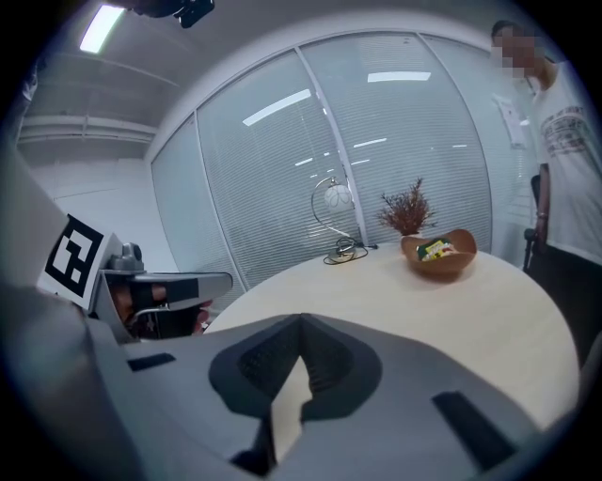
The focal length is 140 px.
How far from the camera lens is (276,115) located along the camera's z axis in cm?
79.6

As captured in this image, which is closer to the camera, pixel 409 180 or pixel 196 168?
pixel 409 180

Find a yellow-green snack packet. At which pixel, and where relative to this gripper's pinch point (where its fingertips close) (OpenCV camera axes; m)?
(434, 249), offset (0.456, -0.027, 0.271)

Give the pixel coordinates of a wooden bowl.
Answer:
[444, 267]

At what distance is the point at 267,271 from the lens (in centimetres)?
111.9

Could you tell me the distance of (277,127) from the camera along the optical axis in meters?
0.820

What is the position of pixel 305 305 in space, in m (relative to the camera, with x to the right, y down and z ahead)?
(0.011, 0.196, 0.412)

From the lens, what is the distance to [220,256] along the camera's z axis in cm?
120.8

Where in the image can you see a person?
(564, 159)

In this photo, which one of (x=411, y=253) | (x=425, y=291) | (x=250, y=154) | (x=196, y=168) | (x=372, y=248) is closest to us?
(x=425, y=291)

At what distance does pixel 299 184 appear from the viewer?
891 millimetres

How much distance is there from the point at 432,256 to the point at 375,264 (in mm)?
209

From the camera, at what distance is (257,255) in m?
1.104

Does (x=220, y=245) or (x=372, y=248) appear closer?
(x=372, y=248)

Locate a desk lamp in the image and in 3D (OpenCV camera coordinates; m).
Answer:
(338, 197), at (0.159, -0.192, 0.591)

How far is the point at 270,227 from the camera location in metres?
1.016

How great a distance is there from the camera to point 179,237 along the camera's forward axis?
4.330ft

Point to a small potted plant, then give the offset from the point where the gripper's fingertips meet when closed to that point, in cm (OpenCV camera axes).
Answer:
(406, 211), offset (40.7, -16.7, 35.6)

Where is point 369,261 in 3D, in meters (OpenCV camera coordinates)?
(0.285, 0.084, 0.562)

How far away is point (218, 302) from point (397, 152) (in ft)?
6.867

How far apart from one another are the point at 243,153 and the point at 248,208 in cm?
42.3

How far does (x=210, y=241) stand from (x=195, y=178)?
0.625 metres
